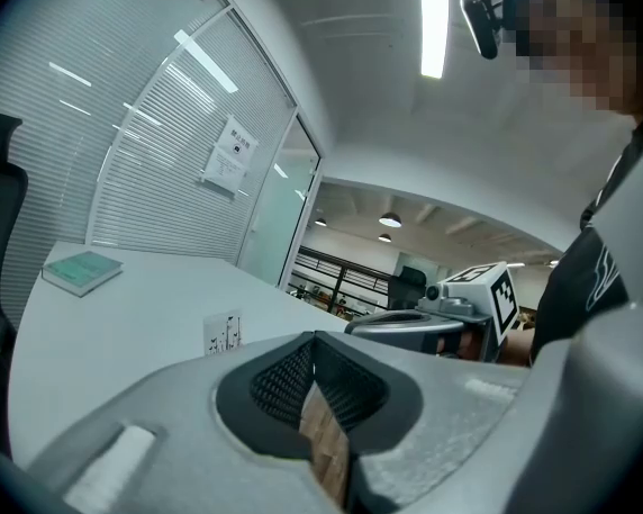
What is the depth value of the paper notice @ (227, 158)? Round it. If it isn't there, say N/A.
Answer:
1.0 meters
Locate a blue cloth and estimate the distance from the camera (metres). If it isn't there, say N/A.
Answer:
N/A
